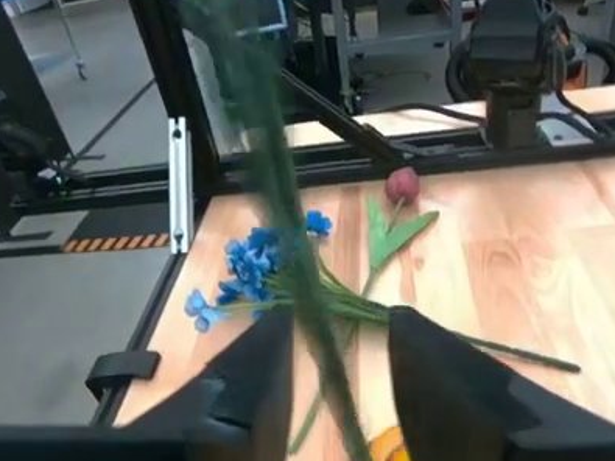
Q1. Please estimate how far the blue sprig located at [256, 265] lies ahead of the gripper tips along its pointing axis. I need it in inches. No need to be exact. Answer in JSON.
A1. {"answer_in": 12}

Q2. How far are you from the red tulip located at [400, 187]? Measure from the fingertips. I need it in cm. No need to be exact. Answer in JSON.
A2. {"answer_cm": 43}

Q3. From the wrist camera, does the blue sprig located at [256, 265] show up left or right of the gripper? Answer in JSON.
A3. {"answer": "left"}

